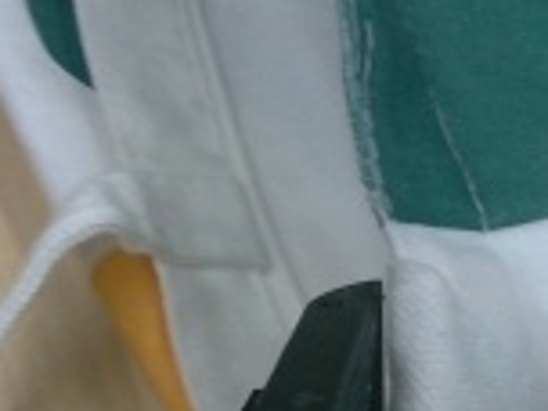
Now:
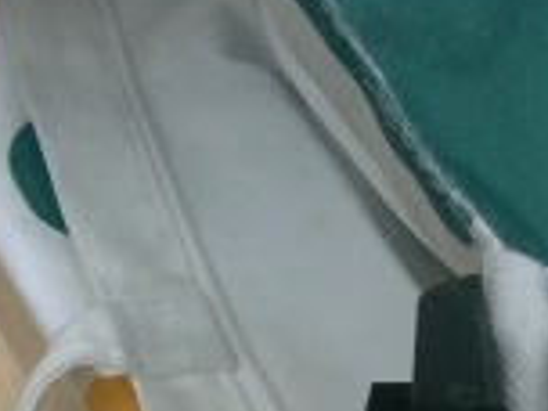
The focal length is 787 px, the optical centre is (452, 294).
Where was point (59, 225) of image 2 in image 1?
[78, 69]
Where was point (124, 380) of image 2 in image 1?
[145, 261]
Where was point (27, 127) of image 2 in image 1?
out of view
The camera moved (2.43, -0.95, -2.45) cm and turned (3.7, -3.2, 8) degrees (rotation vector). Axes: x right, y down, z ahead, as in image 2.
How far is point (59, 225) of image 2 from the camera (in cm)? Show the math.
Match in image 1: (78, 69)
Lens distortion: small
Without the rotation = (78, 69) rotated by (-3.7, 3.2, -8) degrees = (112, 177)
Shift in x = 112 - 59 = 53 px
Pixels from centre = 112 - 452 = -340 px
Depth = (focal length * move right - pixels from centre * move ahead) / shift = (787 * 2.43 - (-340) * (-2.45)) / 53 = (1912.41 - 833) / 53 = 1079.41 / 53 = 20.4 cm
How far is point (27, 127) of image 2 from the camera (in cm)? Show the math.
Match in image 1: out of view, so can't triangulate
Depth ≈ 22.1 cm
